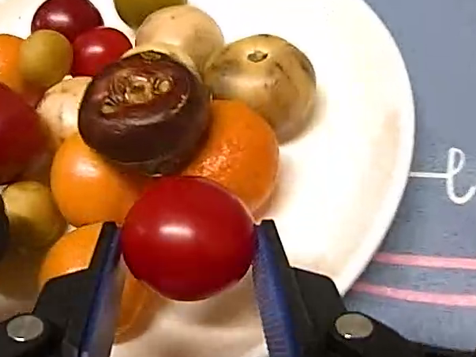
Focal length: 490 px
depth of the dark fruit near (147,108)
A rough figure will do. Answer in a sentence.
I'd say 0.15 metres.
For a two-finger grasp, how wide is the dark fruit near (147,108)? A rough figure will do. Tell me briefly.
Around 0.04 metres, I'd say.
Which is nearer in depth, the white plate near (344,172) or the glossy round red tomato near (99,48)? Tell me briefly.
the white plate
